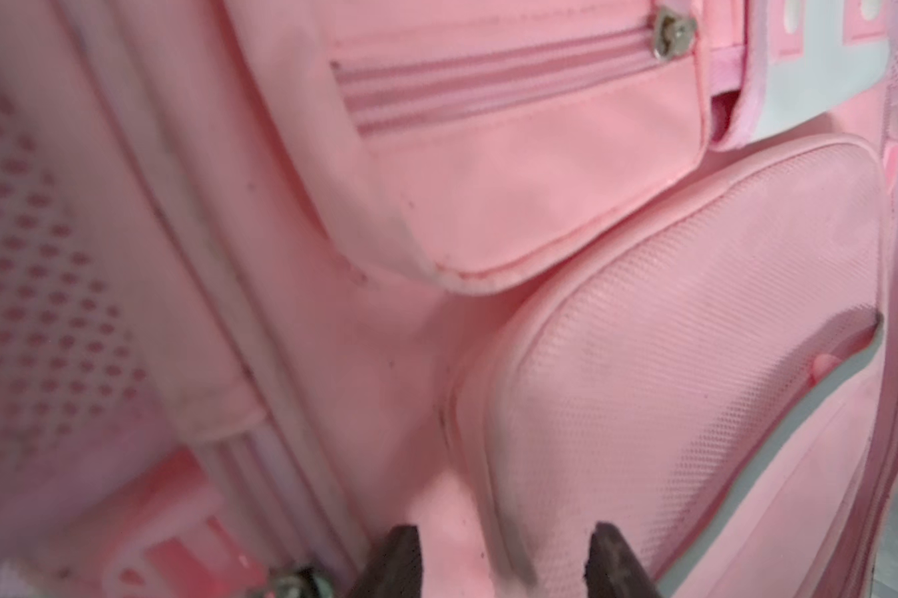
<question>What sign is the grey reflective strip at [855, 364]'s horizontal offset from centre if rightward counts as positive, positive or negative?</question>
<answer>positive</answer>
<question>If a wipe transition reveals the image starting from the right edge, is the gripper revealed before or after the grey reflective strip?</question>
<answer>after</answer>
